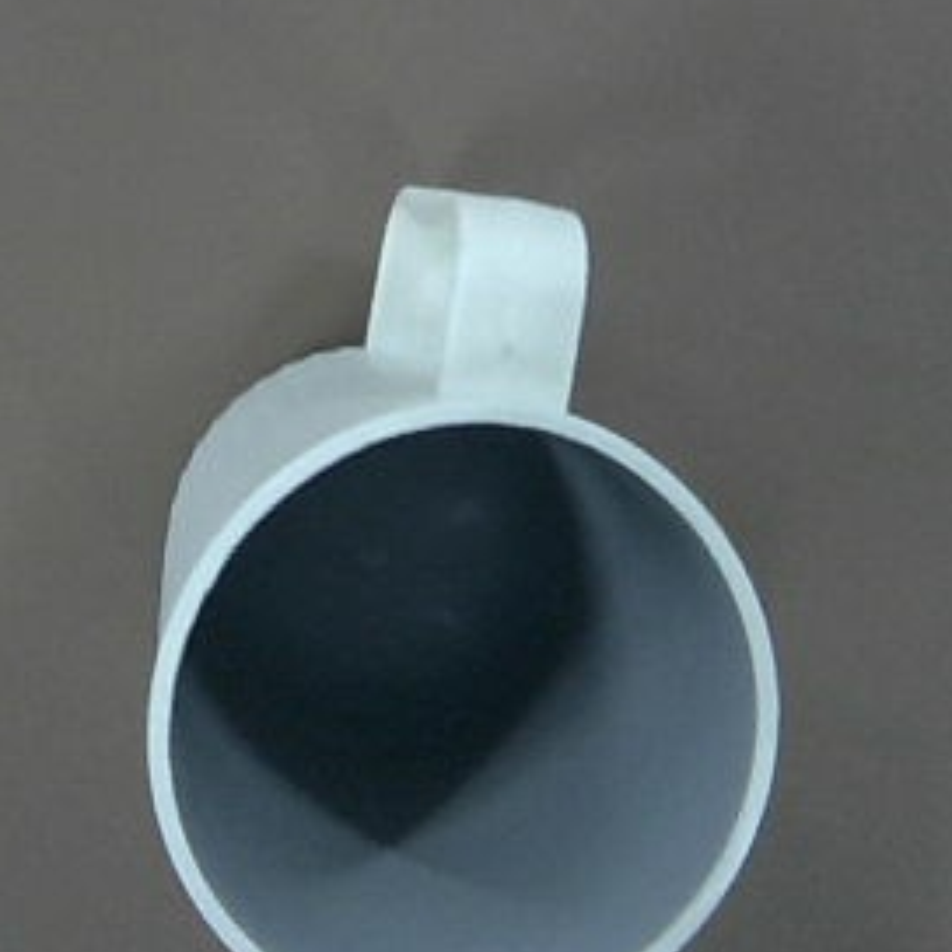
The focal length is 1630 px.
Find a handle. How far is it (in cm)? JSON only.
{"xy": [477, 288], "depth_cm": 24.1}
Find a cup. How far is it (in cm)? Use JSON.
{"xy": [463, 708], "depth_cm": 30.3}
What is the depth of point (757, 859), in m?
0.33
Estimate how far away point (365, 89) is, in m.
0.32
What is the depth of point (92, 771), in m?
0.32
